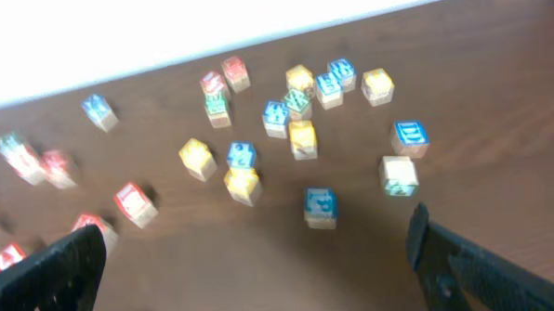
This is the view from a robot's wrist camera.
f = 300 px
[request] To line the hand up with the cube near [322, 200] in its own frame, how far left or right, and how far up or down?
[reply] Right 2.9 inches and down 4.9 inches
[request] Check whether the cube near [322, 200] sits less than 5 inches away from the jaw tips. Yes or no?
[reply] No
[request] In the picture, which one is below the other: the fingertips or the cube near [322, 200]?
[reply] The fingertips
